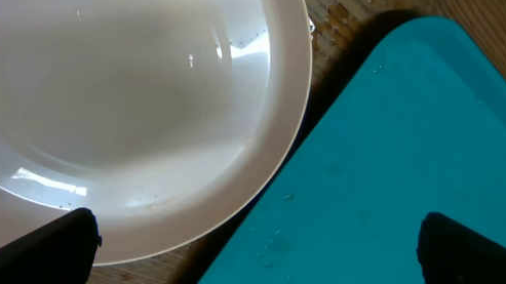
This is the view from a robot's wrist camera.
Input: The tray at <421, 159>: nearer than 10 cm to the end effector's fingertips?
A. No
B. Yes
Output: A. No
